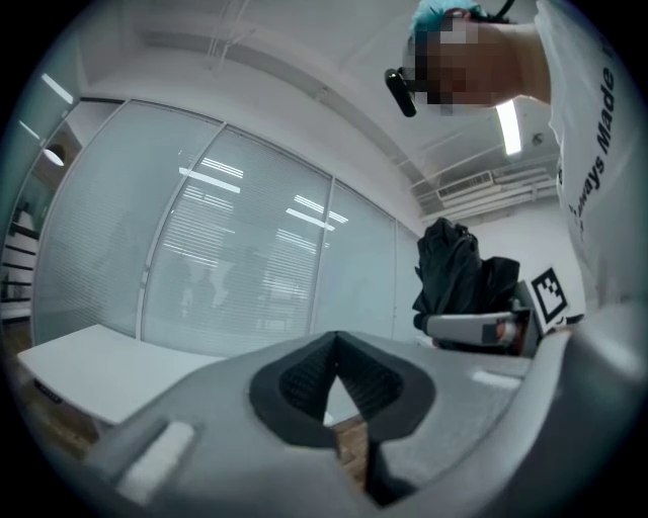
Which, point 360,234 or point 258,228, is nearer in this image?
point 258,228

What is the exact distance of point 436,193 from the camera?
2912mm

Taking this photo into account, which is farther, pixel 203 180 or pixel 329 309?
pixel 329 309

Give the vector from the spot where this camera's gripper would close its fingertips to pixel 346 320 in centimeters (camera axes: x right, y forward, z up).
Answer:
(22.2, 148.5, -62.0)

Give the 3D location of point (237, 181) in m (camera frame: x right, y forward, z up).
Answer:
(-0.770, 1.143, 0.677)

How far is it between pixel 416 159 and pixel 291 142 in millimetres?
2522

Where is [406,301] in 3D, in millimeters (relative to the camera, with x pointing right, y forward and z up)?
(1341, 2315, -718)

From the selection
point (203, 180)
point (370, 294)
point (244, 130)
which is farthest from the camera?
point (370, 294)

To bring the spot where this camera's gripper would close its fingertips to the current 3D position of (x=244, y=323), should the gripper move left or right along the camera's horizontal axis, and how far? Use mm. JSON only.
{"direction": "left", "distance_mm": 635}

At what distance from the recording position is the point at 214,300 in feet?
3.124

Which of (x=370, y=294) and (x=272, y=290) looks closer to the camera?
(x=272, y=290)

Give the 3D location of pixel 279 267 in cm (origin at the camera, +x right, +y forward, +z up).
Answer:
(-39.2, 127.8, -7.5)

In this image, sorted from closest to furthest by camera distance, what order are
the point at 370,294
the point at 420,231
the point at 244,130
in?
the point at 244,130
the point at 370,294
the point at 420,231

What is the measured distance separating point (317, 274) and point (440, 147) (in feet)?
10.517

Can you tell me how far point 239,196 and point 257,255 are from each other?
0.532 m

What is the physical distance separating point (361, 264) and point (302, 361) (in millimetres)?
1831

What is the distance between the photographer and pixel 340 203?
5.873ft

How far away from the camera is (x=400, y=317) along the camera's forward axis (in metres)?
2.162

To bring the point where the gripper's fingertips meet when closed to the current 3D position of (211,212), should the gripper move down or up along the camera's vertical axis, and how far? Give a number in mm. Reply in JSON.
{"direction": "up", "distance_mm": 414}

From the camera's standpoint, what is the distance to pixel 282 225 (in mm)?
1346

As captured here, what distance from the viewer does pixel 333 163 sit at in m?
1.816

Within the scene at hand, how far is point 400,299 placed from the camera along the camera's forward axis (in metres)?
2.216

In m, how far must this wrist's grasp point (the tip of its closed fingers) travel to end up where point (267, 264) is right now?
1.215

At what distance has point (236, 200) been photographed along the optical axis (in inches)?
44.45

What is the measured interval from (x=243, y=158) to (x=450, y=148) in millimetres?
3392

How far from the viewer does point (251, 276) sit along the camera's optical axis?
3.724 feet

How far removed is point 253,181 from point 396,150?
2758 mm
